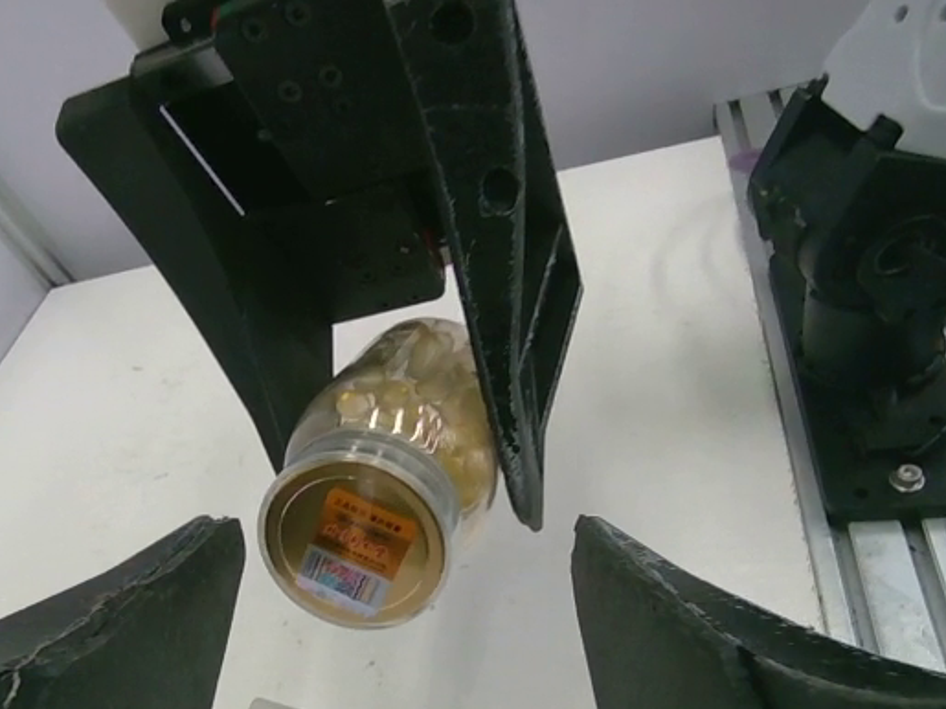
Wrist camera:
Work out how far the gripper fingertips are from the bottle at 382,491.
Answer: 0.018m.
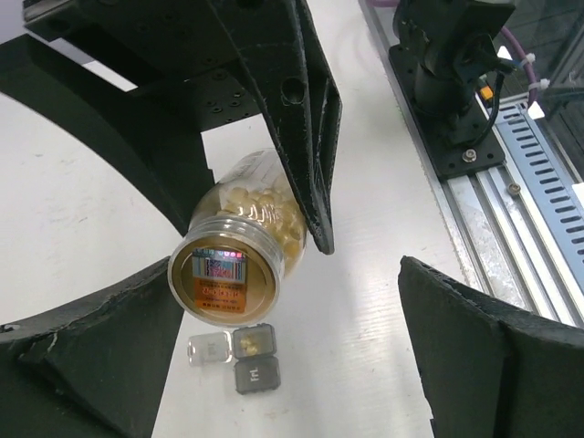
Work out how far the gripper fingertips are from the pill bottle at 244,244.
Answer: 0.034m.
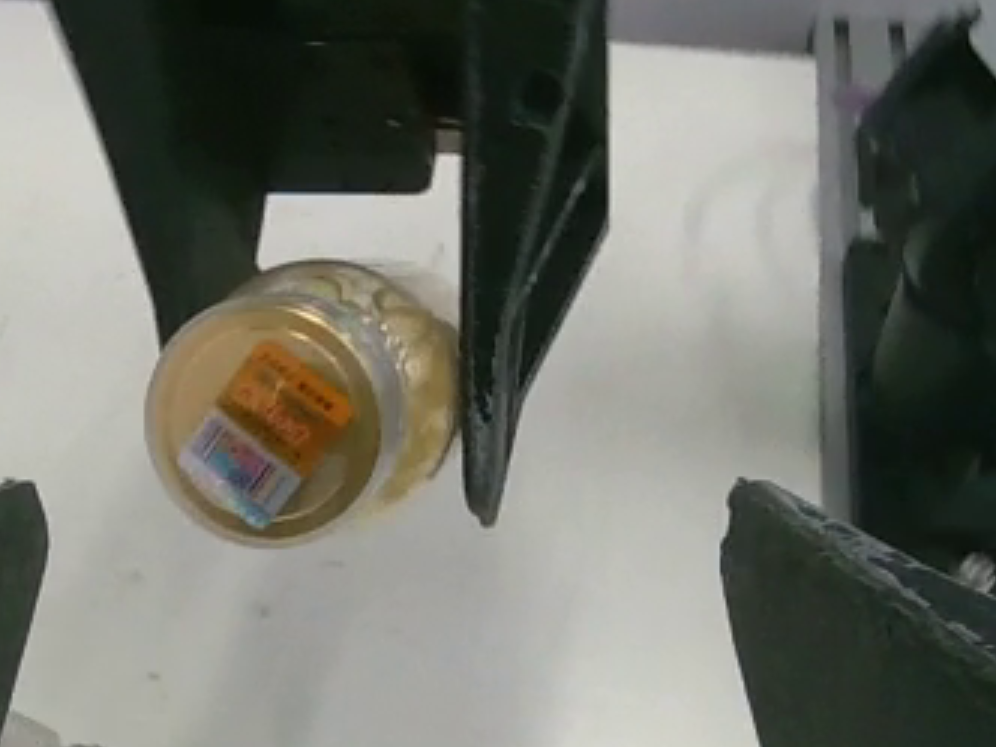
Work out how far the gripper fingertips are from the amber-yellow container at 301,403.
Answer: 0.034m.
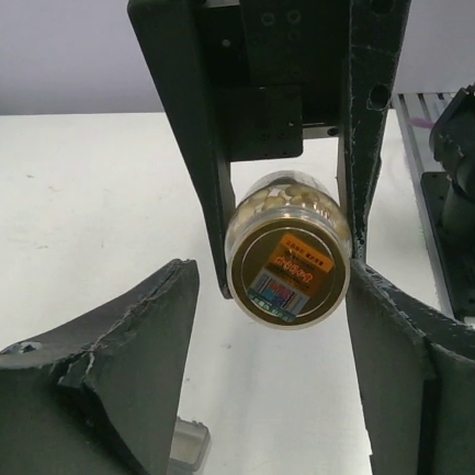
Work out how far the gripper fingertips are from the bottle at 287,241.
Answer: 0.019m.
